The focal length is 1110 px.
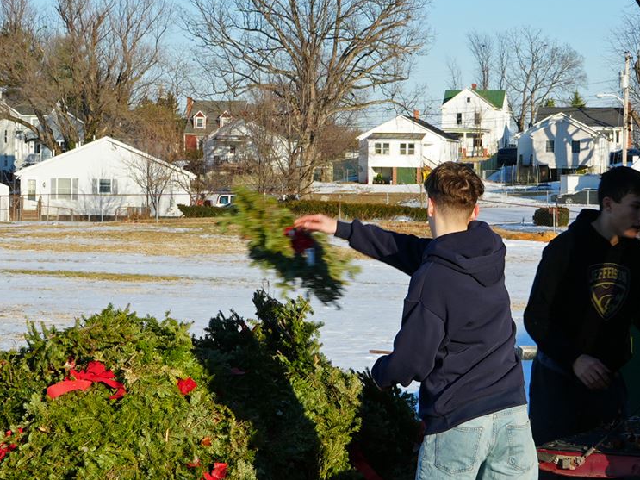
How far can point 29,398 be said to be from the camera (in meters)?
4.83

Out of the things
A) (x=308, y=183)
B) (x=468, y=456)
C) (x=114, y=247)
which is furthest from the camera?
(x=308, y=183)

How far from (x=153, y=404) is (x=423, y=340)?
5.17 feet

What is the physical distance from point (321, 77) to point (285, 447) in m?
56.8

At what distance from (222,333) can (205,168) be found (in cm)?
5589

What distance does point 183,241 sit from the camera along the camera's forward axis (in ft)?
129

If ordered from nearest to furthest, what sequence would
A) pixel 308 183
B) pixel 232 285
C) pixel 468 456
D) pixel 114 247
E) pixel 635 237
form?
pixel 468 456, pixel 635 237, pixel 232 285, pixel 114 247, pixel 308 183

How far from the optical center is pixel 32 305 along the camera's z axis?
17.6 m

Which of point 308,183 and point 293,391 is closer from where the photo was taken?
point 293,391

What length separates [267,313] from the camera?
5899 millimetres

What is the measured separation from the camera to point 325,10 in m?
60.9

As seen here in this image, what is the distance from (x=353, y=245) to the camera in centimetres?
453

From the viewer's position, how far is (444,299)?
3.86 metres

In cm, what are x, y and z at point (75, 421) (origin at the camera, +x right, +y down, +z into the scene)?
(-106, 78, 472)

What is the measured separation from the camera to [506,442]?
3909 mm

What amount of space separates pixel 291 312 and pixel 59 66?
69439 millimetres

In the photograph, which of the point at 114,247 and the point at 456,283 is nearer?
the point at 456,283

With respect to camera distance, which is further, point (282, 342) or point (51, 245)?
point (51, 245)

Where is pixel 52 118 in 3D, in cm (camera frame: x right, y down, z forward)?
(-1822, -829, 7540)

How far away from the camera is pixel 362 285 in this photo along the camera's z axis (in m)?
22.3

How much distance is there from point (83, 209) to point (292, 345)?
54835 mm

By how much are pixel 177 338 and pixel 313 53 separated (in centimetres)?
5648

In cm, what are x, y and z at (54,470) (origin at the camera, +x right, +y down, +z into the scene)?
(-112, 97, 458)
